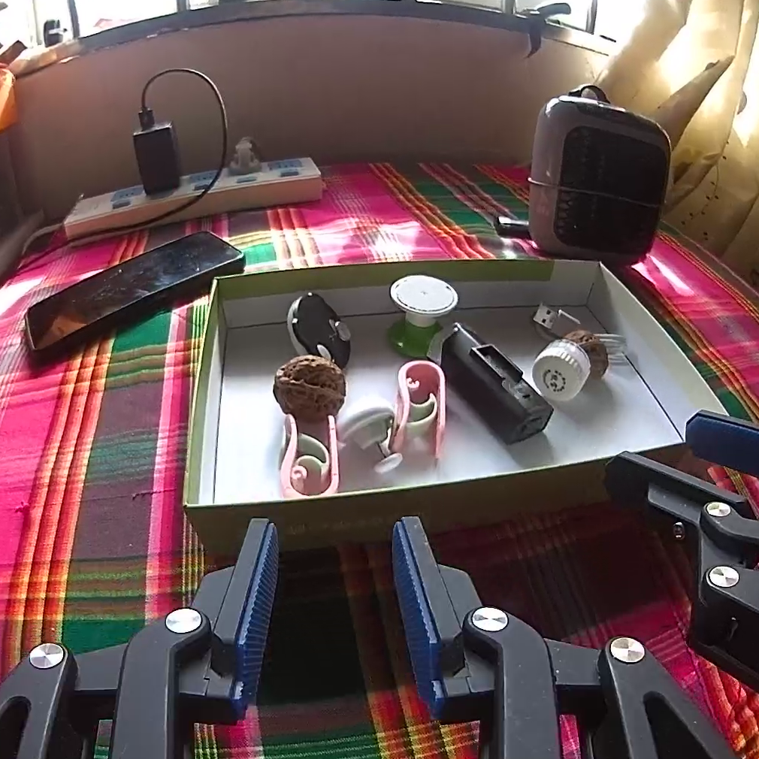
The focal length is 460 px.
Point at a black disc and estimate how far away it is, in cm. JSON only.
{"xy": [319, 328], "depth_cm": 22.4}
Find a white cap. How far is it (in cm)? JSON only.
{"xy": [559, 371], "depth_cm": 20.6}
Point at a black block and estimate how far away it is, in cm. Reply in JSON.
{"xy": [495, 384], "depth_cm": 20.0}
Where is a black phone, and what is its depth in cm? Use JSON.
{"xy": [134, 285], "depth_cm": 29.2}
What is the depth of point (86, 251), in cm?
37.3
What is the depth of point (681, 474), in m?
0.10
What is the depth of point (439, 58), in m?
0.44
